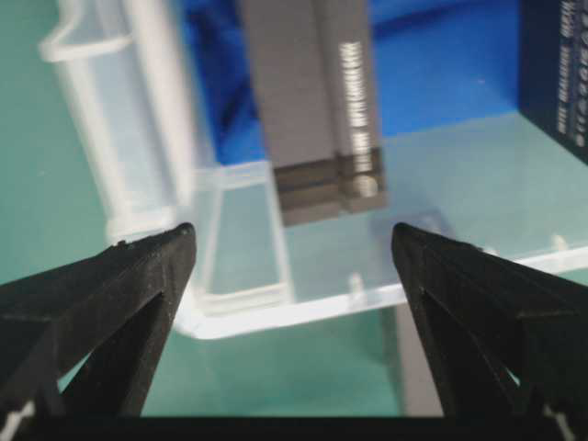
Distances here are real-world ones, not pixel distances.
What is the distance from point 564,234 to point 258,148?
0.18 metres

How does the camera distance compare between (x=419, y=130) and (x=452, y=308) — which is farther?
(x=419, y=130)

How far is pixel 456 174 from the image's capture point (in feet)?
1.14

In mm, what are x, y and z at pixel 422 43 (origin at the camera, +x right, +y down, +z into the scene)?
(75, -97, 352)

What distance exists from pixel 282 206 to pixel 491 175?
0.13 metres

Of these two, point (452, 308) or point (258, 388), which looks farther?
point (258, 388)

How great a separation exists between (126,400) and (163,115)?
0.15 meters

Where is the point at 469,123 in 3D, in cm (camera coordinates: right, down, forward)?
(11.0, -5.3, 37.6)

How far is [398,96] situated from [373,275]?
143 millimetres

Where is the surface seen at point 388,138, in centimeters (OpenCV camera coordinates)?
(5.9, -4.4, 37.6)

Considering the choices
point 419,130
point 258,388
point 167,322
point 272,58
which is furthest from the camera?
point 258,388

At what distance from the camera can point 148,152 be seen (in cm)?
22.2

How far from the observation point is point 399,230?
0.16 m

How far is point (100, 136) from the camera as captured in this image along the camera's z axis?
217 mm

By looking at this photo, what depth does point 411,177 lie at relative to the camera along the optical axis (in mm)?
352

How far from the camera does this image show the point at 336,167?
282mm

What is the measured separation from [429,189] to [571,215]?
3.05 inches

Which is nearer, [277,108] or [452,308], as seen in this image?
[452,308]

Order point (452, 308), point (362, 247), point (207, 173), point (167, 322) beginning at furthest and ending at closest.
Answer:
point (207, 173) > point (362, 247) > point (167, 322) > point (452, 308)

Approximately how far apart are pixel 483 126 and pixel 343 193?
0.13 metres

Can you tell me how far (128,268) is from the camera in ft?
0.41

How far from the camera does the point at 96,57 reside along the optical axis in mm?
205

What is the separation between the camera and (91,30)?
203 millimetres
